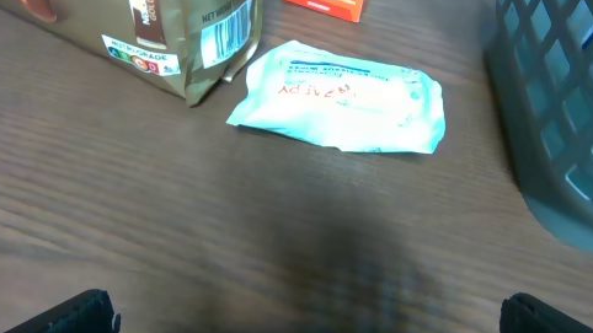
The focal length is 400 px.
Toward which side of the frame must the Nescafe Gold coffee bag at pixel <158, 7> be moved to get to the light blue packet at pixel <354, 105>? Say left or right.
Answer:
Right.
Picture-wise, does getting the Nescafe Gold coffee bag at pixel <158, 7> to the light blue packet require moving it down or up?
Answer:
Down.
